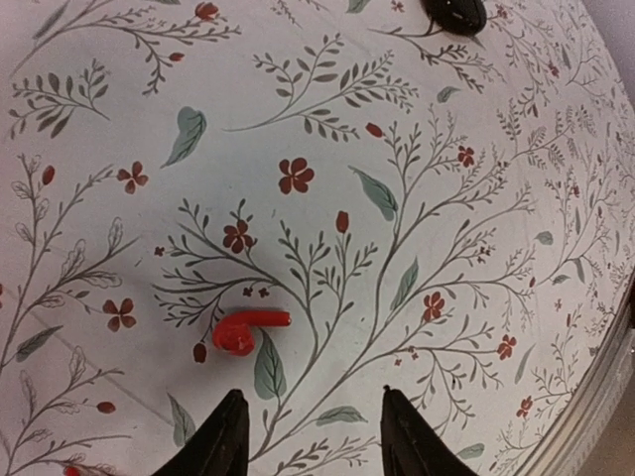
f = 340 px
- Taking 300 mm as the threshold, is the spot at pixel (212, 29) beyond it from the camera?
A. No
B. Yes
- A.
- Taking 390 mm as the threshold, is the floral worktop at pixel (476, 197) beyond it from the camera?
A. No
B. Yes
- A.
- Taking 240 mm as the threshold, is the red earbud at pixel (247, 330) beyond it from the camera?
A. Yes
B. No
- B.
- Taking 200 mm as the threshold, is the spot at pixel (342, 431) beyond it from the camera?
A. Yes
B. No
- B.
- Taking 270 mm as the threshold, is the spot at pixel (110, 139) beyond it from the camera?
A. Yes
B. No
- B.
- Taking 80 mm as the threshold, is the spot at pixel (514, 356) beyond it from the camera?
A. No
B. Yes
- B.
